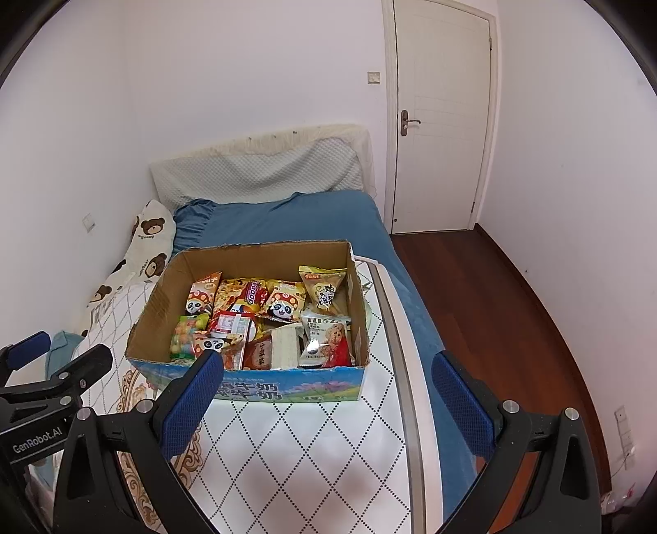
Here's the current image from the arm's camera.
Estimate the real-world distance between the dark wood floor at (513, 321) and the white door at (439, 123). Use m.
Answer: approx. 1.241 meters
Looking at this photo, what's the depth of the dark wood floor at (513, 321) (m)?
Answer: approx. 1.127 meters
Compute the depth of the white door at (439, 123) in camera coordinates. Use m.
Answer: approx. 1.192 meters
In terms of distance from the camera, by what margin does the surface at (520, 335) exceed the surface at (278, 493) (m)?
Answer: approx. 0.816 meters
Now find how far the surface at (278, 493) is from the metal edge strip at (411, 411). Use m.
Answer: approx. 0.218 meters
